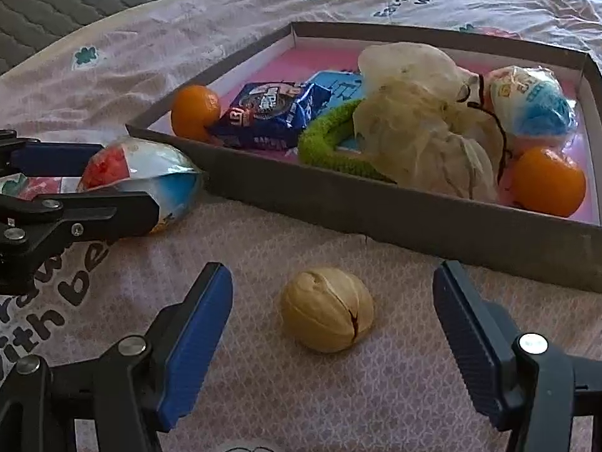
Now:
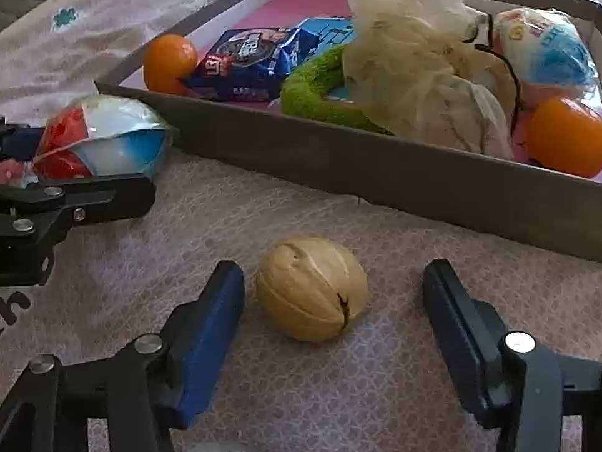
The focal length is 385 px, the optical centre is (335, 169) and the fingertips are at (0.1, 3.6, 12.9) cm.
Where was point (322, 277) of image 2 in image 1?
[337, 297]
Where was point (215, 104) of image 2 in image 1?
[238, 151]
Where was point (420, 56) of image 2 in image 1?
[419, 115]
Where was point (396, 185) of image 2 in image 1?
[398, 225]
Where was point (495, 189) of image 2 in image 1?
[482, 228]
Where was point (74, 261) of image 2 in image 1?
[112, 285]
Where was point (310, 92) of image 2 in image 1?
[324, 144]
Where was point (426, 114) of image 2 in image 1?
[424, 164]
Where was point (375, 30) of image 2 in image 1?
[381, 92]
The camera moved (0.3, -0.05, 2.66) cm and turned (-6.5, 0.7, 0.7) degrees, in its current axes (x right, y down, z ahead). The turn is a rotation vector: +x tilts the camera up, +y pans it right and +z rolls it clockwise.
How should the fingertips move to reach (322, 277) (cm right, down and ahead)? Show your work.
Match in image 1: (337, 297)
Lens distortion: too large to triangulate
Depth by eye ≈ 10.2 cm
Right of the camera = (x − centre x) × depth / focal length = (322 − 335) × 10.2 / 385 = -0.3 cm
Down from the camera = (y − centre y) × depth / focal length = (277 − 169) × 10.2 / 385 = 2.9 cm
From the fingertips = (right, down, depth) − fingertips = (-0.3, 2.9, 10.2) − (0.1, 3.6, 12.9) = (-0.4, -0.7, -2.7) cm
Would the fingertips close on that exact spot? maybe
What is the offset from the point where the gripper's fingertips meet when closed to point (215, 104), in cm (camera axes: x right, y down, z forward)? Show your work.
Match in image 1: (238, 151)
Lens distortion: too large to triangulate
Depth by eye ≈ 16.0 cm
Right of the camera ≈ -5.2 cm
Down from the camera ≈ -2.8 cm
From the fingertips = (right, down, depth) − fingertips = (-5.2, -2.8, 16.0) − (0.1, 3.6, 12.9) = (-5.3, -6.4, 3.1) cm
Would the fingertips close on that exact spot? no
